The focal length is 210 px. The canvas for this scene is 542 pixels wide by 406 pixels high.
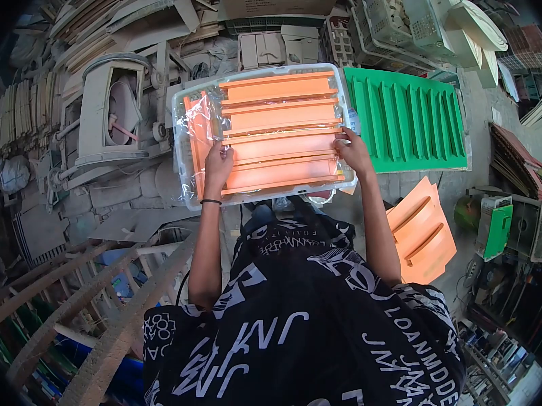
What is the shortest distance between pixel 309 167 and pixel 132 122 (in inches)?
24.84

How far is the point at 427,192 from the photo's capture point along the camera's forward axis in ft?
2.588

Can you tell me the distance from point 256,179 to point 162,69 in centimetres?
74.7

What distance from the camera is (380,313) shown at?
19.7 cm

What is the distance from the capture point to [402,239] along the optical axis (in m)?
0.830

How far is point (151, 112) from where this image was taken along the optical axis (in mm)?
1183

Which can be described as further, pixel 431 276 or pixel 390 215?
pixel 431 276

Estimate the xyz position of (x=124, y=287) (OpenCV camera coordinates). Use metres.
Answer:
(-1.050, 0.589, 1.123)

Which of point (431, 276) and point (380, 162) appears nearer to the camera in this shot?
point (380, 162)

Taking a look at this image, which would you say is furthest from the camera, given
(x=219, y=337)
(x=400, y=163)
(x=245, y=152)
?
(x=400, y=163)

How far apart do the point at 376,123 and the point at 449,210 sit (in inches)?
55.58

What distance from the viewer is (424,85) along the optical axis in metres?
0.599

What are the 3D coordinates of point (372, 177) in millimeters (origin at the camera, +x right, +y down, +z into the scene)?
(202, -53, 381)

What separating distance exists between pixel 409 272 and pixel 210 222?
3.444 feet

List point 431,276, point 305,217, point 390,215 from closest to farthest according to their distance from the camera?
1. point 305,217
2. point 390,215
3. point 431,276

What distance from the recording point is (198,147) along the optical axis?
55.6 cm

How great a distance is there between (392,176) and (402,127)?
2.452 ft

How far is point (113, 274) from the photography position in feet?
2.028

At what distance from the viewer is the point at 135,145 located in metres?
0.604

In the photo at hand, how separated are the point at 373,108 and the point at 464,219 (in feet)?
4.529

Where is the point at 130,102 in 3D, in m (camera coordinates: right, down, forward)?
(-0.524, -0.374, 0.576)

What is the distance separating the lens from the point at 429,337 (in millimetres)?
150
